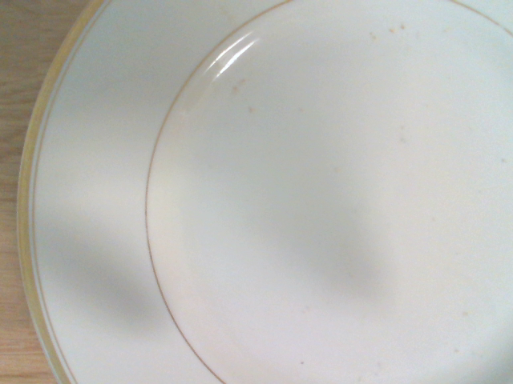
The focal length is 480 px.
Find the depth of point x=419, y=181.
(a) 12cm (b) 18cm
b
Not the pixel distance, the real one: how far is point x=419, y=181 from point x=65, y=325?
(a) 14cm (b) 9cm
a
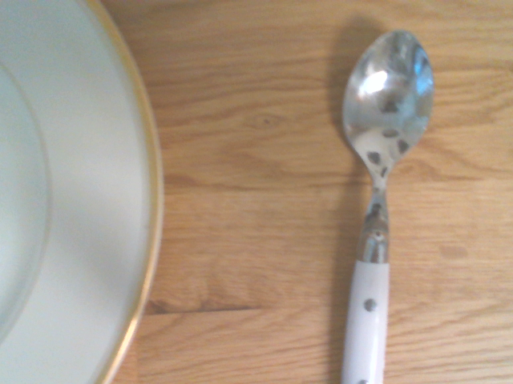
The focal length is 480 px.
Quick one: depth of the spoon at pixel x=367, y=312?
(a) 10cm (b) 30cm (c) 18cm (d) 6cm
c
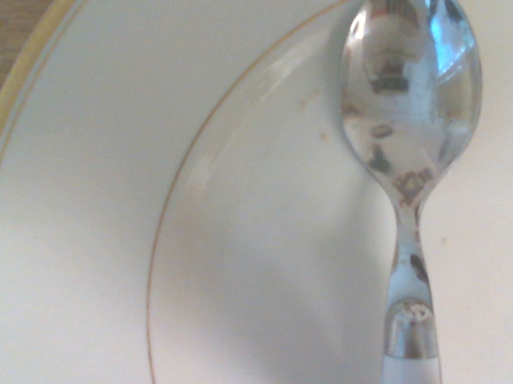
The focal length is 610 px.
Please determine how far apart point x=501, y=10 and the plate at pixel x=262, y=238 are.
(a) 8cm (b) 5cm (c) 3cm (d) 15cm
a
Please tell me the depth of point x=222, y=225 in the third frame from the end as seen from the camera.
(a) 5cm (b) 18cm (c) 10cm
b
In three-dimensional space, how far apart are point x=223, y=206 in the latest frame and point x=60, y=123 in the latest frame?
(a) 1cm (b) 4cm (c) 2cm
b
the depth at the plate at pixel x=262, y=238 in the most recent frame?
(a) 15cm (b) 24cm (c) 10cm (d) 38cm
a
